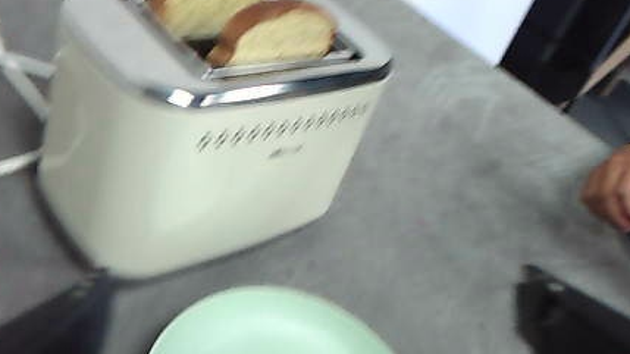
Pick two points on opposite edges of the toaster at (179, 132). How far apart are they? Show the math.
Physical span ≈ 24.6 cm
Edge pixels: (45, 129), (360, 138)
Span in pixels = √((360 - 45)² + (138 - 129)²) = 315 px
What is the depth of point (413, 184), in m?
0.751
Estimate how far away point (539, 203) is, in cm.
80.9
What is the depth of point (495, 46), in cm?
182.4
